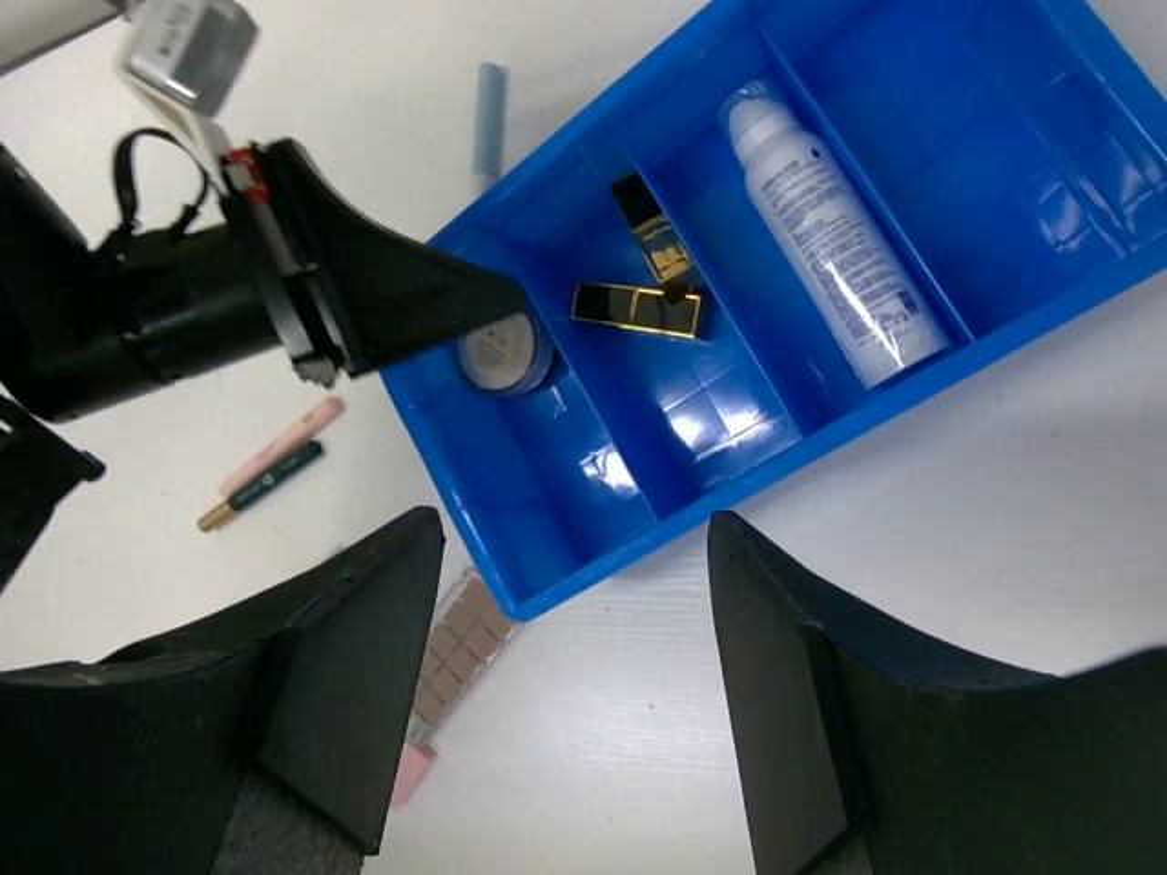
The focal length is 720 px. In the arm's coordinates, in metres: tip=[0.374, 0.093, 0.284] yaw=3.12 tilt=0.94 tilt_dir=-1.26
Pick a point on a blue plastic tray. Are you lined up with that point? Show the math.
Blue plastic tray: at (994, 126)
Where the gripper would land if it went straight down: (756, 476)
Offset right in the image ≈ 0.099 m
Offset up in the image ≈ 0.169 m
Image right, in the arm's axes = (cos(yaw), sin(yaw)) = (cos(3.12), sin(3.12)) = (-1.000, 0.022)
Image up, in the arm's axes = (-sin(yaw), cos(yaw)) = (-0.022, -1.000)
Move = offset right * image right + offset up * image up = 0.099 * (-1.000, 0.022) + 0.169 * (-0.022, -1.000) = (-0.103, -0.167) m
Target = tip + move = (0.374, 0.093) + (-0.103, -0.167) = (0.271, -0.074) m
Length of the move = sqrt((-0.103)^2 + (-0.167)^2) = 0.196 m
Lined up (within 0.02 m)? 0.196 >= 0.02, so no
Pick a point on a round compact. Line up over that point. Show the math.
Round compact: at (504, 356)
Where the gripper would land if it went straight down: (756, 476)
Offset right in the image ≈ -0.158 m
Offset up in the image ≈ 0.065 m
Image right, in the arm's axes = (cos(yaw), sin(yaw)) = (cos(3.12), sin(3.12)) = (-1.000, 0.022)
Image up, in the arm's axes = (-sin(yaw), cos(yaw)) = (-0.022, -1.000)
Move = offset right * image right + offset up * image up = -0.158 * (-1.000, 0.022) + 0.065 * (-0.022, -1.000) = (0.157, -0.068) m
Target = tip + move = (0.374, 0.093) + (0.157, -0.068) = (0.531, 0.025) m
Length of the move = sqrt(0.157^2 + (-0.068)^2) = 0.171 m
Already lined up (within 0.02 m)? 0.171 >= 0.02, so no
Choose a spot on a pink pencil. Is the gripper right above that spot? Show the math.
Pink pencil: at (330, 409)
Where the gripper would land if it went straight down: (756, 476)
Offset right in the image ≈ -0.316 m
Offset up in the image ≈ 0.036 m
Image right, in the arm's axes = (cos(yaw), sin(yaw)) = (cos(3.12), sin(3.12)) = (-1.000, 0.022)
Image up, in the arm's axes = (-sin(yaw), cos(yaw)) = (-0.022, -1.000)
Move = offset right * image right + offset up * image up = -0.316 * (-1.000, 0.022) + 0.036 * (-0.022, -1.000) = (0.315, -0.043) m
Target = tip + move = (0.374, 0.093) + (0.315, -0.043) = (0.689, 0.050) m
Length of the move = sqrt(0.315^2 + (-0.043)^2) = 0.318 m
Lined up (within 0.02 m)? 0.318 >= 0.02, so no
